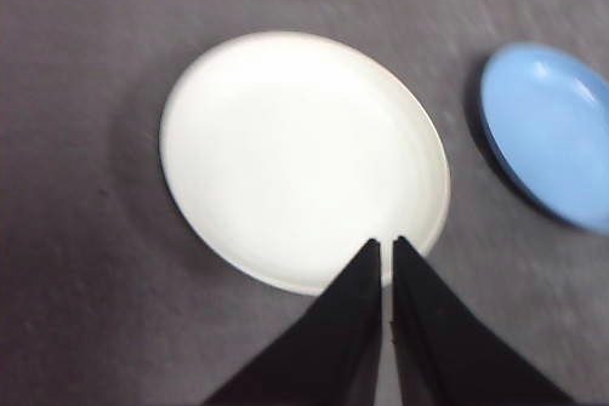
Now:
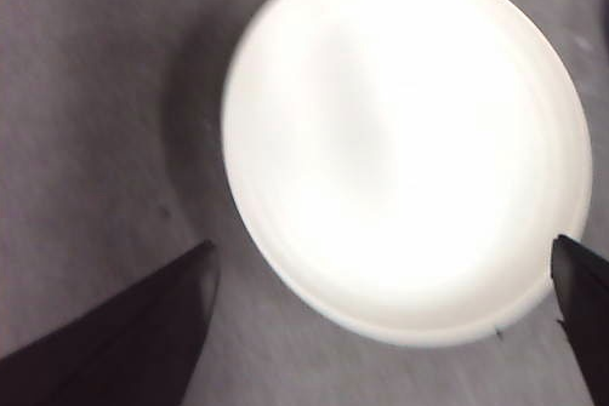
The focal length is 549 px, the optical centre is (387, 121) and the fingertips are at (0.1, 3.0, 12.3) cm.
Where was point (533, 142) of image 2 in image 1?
[408, 172]
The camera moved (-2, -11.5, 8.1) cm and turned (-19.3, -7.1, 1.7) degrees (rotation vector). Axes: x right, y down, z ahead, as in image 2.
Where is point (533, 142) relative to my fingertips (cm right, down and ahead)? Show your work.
Match in image 1: (408, 172)
Lens distortion: small
With the camera's turn undone = (408, 172) rotated by (19.3, 7.1, -1.7) degrees = (478, -18)
Parallax in y = -18 - 142 = -160 px
Pixels from centre = -18 - 121 = -139 px
Depth = (focal length * move down - pixels from centre * move ahead) / parallax = (549 * (-11.5) - (-139) * 8.1) / (-160) = (-6313.5 - (-1125.9)) / (-160) = -5187.6 / (-160) = 32.4 cm
Right of the camera = (x - centre x) * depth / focal length = (533 - 387) * 32.4 / 549 = 8.6 cm
Down from the camera = (y - centre y) * depth / focal length = (142 - 121) * 32.4 / 549 = 1.2 cm
Offset = (right, down, depth) - fingertips = (8.6, 1.2, 32.4) - (0.1, 3.0, 12.3) = (8.5, -1.8, 20.1) cm
Between the fingers? no
